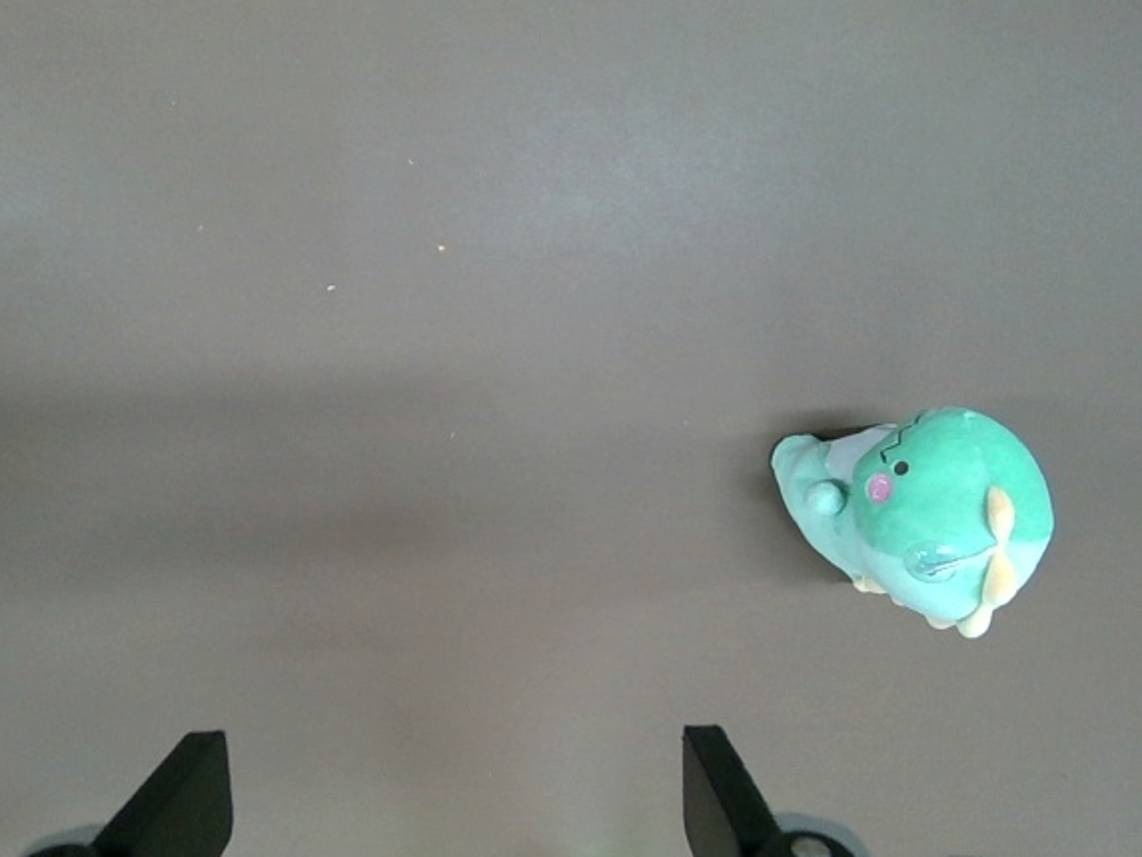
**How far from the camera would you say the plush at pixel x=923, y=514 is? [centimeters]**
42.4cm

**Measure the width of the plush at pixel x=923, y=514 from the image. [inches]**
7.3in

